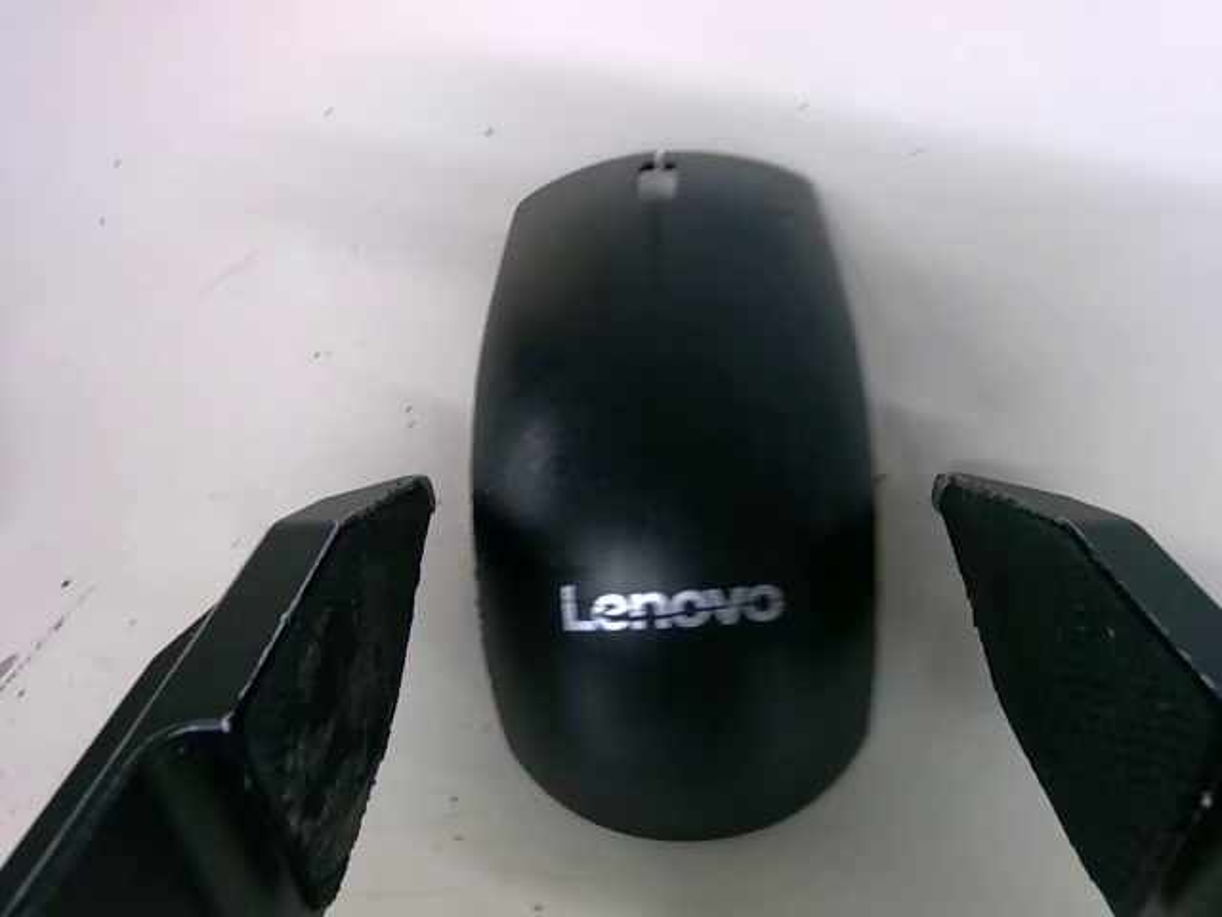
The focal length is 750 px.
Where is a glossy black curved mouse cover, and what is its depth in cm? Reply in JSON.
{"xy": [673, 482], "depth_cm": 9.5}
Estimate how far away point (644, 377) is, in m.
0.102
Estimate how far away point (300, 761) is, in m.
0.061
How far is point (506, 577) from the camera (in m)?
0.099
